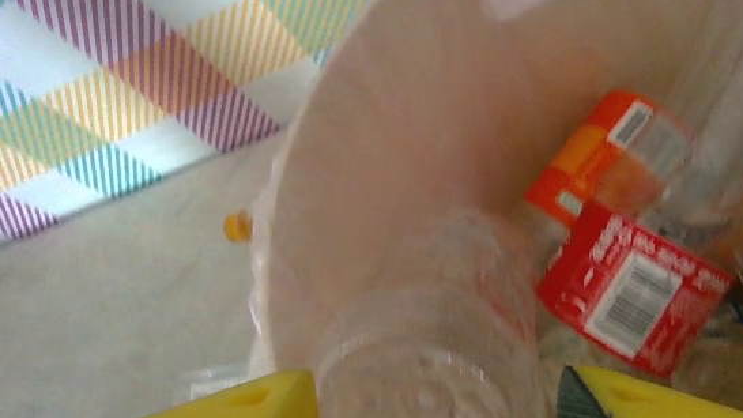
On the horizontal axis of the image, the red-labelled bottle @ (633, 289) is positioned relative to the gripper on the right.
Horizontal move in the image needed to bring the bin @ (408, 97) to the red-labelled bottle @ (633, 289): right.
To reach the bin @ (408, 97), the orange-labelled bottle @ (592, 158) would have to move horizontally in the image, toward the left.
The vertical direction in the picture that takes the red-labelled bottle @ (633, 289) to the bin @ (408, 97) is up.
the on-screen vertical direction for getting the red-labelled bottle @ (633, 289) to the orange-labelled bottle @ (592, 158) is up
